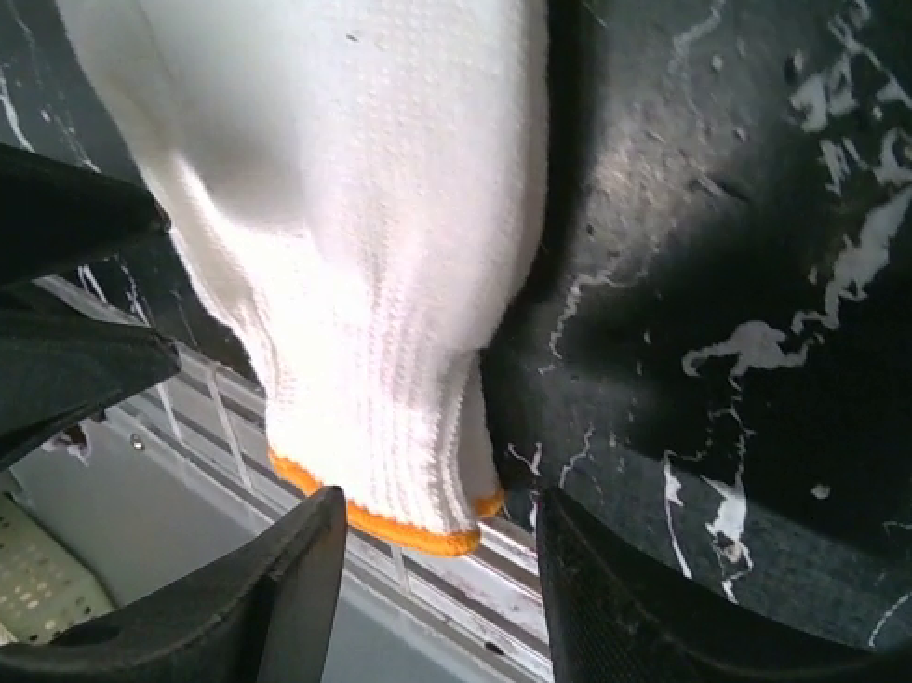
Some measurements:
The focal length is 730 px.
gap fingertips the white glove at (330,114) ... 3.1 inches
